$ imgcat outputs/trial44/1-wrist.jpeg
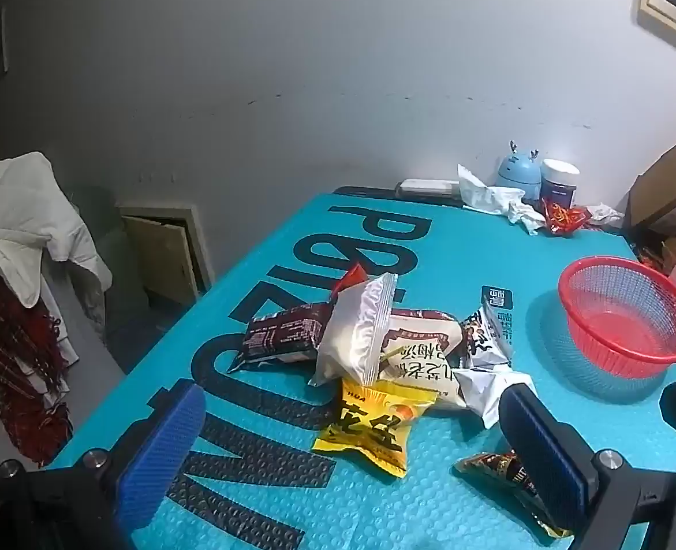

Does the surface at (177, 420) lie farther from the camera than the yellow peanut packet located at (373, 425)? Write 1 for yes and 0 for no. 0
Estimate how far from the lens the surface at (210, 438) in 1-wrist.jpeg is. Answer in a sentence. It's roughly 25.3 cm from the lens.
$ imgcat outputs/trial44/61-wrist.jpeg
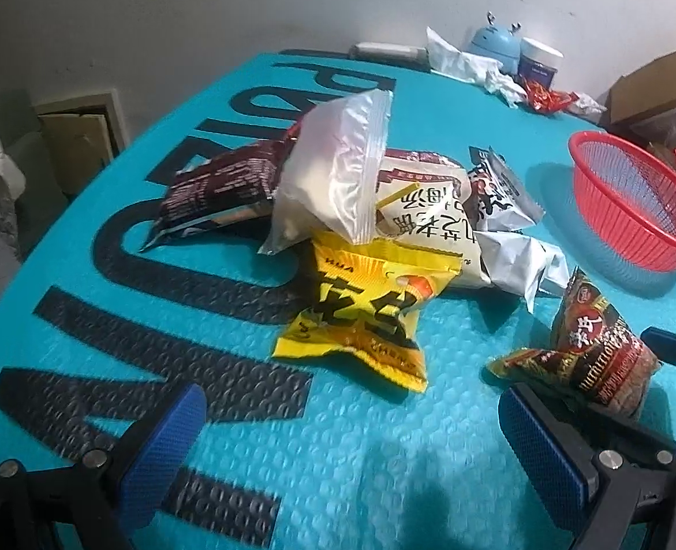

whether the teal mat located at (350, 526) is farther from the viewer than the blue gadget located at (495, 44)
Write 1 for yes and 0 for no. 0
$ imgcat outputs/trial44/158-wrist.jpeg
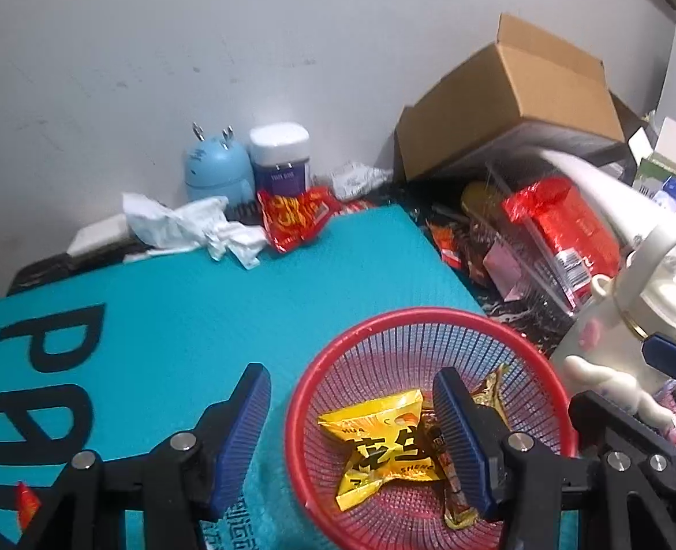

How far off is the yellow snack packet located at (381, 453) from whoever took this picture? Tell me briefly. Somewhere near 18.9 cm.
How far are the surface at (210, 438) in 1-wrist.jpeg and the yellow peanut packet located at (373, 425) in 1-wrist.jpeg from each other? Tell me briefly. Around 13.5 cm, point to point.
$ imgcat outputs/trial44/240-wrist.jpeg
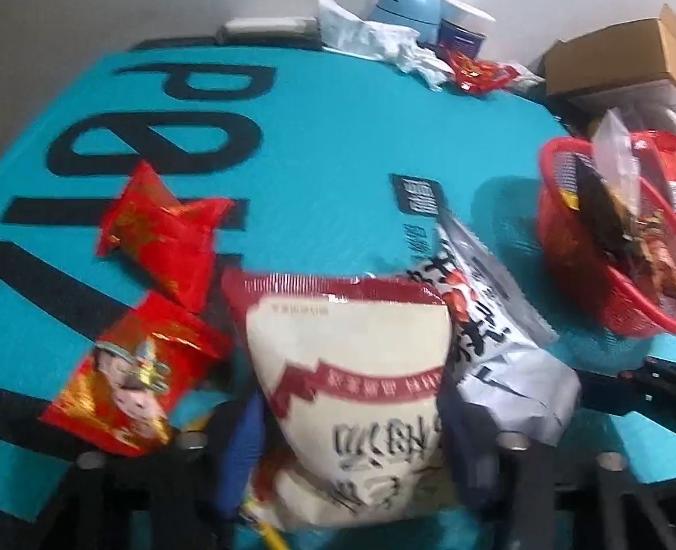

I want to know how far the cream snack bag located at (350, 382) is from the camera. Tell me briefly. 9.3 cm from the camera.
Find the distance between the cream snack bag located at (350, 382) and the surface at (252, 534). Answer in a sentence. My estimate is 7.5 cm.
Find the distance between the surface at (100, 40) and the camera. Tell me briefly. 34.3 cm, roughly.
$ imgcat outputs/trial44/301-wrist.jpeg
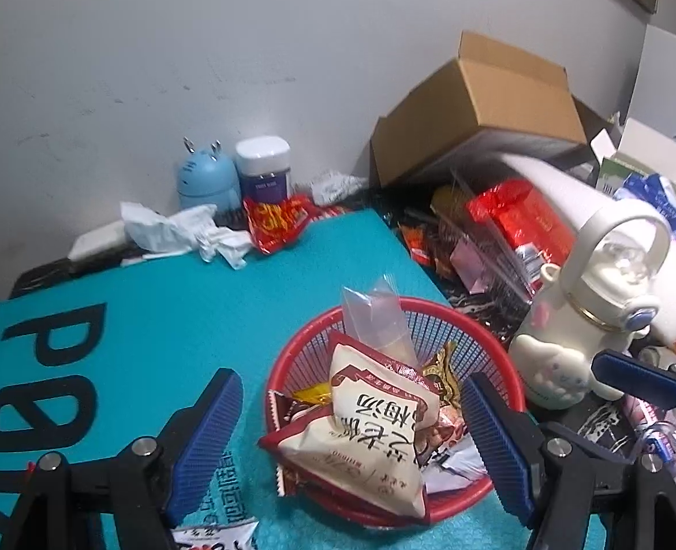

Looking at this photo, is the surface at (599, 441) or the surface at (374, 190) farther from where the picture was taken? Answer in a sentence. The surface at (374, 190) is further away.
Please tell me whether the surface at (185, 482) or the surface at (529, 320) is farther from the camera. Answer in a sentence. It would be the surface at (529, 320).
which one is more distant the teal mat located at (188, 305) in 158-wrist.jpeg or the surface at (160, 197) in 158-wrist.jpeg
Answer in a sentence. The surface at (160, 197) in 158-wrist.jpeg sits farther back.
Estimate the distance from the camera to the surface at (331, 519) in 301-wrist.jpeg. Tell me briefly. 21.0 cm.
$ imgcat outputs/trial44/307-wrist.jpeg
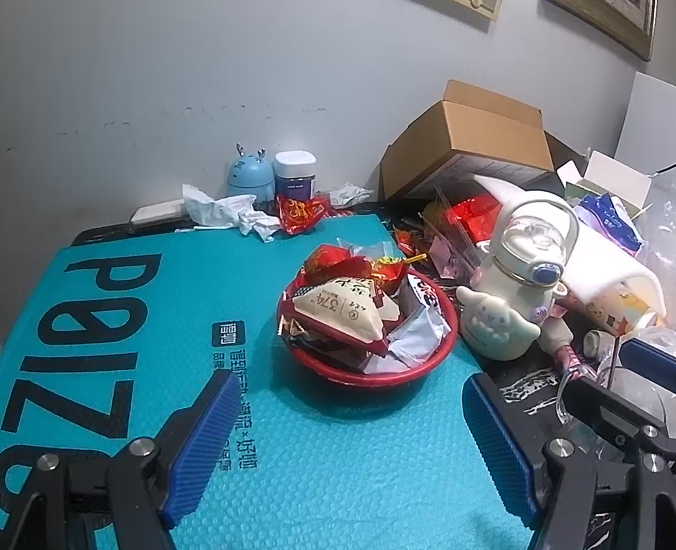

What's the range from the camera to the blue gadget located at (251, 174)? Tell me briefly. Roughly 56.0 cm from the viewpoint.
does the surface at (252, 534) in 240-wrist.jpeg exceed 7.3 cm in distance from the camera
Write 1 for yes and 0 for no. 1
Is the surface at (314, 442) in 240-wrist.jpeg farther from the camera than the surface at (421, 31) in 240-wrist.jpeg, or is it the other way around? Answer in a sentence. The surface at (421, 31) in 240-wrist.jpeg is further away.
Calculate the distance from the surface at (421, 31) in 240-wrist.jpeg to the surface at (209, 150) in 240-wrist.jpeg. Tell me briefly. Close to 30.9 cm.
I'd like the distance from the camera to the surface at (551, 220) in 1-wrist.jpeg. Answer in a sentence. That's 49.8 cm.
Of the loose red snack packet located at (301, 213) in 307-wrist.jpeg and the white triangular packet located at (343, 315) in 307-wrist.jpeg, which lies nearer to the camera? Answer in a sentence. The white triangular packet sits closer.
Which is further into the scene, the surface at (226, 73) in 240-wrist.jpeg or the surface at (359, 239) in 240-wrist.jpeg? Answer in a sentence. The surface at (226, 73) in 240-wrist.jpeg is the farther one.
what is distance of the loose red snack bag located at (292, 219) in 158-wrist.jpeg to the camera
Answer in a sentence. It's roughly 38.1 cm from the lens.
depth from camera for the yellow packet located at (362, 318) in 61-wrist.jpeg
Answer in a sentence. The yellow packet located at (362, 318) in 61-wrist.jpeg sits about 15.0 cm away.
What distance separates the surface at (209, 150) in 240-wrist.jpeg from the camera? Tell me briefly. Looks like 21.6 cm.
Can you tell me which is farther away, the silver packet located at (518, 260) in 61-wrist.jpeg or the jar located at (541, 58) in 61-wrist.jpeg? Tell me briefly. The jar, by depth.
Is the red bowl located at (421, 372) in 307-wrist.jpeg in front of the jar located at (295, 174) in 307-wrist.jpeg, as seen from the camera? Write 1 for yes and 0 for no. 1
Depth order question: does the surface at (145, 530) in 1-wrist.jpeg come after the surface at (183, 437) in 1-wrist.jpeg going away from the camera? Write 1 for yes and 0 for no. 1
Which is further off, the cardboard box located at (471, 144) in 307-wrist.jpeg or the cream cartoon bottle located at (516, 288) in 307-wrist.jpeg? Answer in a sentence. The cardboard box, it's more distant.
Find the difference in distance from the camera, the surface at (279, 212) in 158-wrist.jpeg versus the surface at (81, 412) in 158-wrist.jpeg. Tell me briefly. Around 15.7 cm, I think.
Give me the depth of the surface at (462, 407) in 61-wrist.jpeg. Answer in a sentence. The surface at (462, 407) in 61-wrist.jpeg sits about 15.6 cm away.
